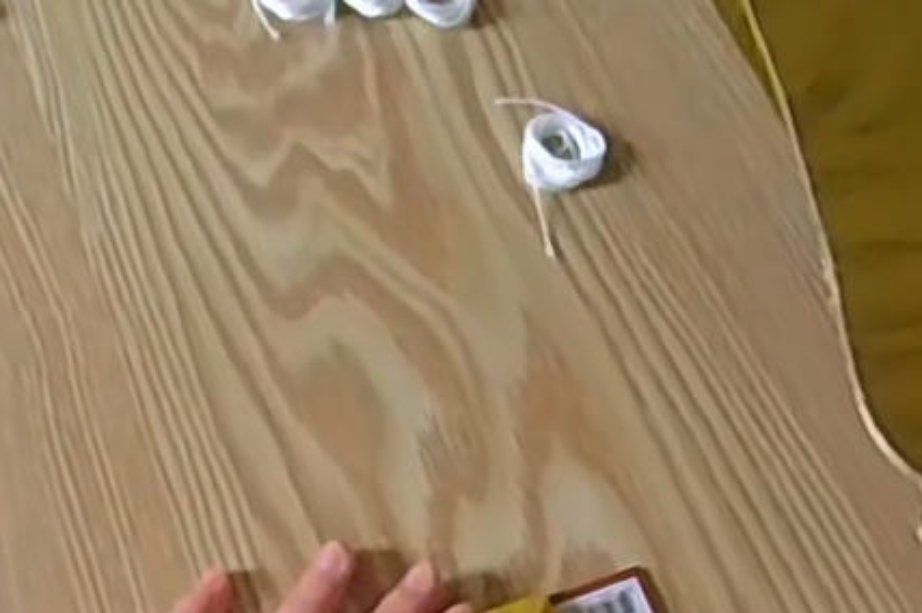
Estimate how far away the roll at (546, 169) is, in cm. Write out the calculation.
Edges: (504, 98), (556, 259)
Physical size ≈ 5.9 cm
Size in the image = √((556 − 504)² + (259 − 98)²) = 169 px
Focal length ≈ 1380 px
Depth = focal length × physical size ÷ size in the image = 1380 × 5.9 ÷ 169 = 48.2 cm
